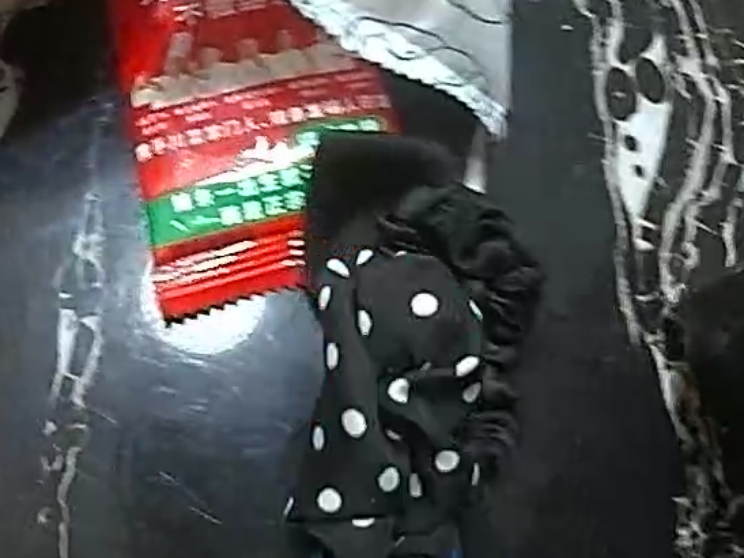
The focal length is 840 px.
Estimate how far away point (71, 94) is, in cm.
17.2
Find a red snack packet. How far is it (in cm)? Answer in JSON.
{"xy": [233, 138], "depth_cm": 16.8}
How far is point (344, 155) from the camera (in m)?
0.158
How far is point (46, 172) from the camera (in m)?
0.168
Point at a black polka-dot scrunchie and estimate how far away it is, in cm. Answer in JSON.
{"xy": [388, 399], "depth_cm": 10.2}
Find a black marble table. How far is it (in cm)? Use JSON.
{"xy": [737, 30], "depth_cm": 20.8}
